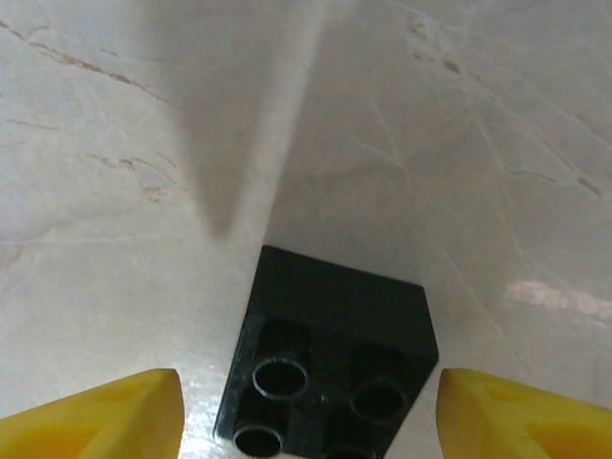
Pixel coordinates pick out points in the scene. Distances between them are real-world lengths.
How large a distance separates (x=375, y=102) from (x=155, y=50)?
0.117 feet

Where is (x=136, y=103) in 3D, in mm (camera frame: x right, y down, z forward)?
(-28, -21, 81)

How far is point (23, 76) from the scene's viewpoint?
0.079 m

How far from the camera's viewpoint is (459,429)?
0.082m

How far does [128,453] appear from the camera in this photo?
6.9cm

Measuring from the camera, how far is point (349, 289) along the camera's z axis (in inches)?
3.47

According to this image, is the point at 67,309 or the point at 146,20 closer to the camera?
the point at 146,20

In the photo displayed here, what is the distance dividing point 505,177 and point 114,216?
0.070m

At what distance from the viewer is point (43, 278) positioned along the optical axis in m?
0.100

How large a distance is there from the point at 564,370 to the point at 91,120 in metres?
0.105

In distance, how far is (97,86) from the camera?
0.079 metres

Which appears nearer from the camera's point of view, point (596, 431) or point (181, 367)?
point (596, 431)

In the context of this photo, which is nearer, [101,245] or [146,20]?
[146,20]

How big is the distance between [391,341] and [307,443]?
2.6 cm

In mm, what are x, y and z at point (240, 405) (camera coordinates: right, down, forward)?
(-11, 30, 84)

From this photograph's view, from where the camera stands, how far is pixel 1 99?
8.2 cm

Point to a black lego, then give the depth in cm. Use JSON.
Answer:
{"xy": [332, 365], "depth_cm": 8.0}

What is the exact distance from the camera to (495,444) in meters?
0.068
